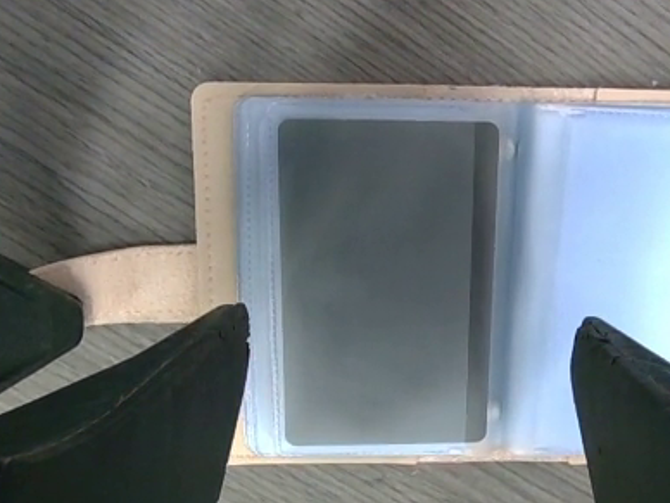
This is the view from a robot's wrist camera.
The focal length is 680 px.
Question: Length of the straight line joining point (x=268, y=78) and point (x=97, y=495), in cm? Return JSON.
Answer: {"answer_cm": 12}

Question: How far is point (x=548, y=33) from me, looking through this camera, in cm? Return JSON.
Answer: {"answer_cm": 17}

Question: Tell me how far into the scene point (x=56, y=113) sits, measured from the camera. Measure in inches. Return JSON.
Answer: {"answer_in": 7}

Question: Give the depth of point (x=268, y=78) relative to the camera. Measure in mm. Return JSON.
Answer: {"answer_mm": 174}

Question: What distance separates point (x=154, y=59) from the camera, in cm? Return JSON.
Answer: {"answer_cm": 17}

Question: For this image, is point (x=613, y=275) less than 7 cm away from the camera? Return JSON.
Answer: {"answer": false}

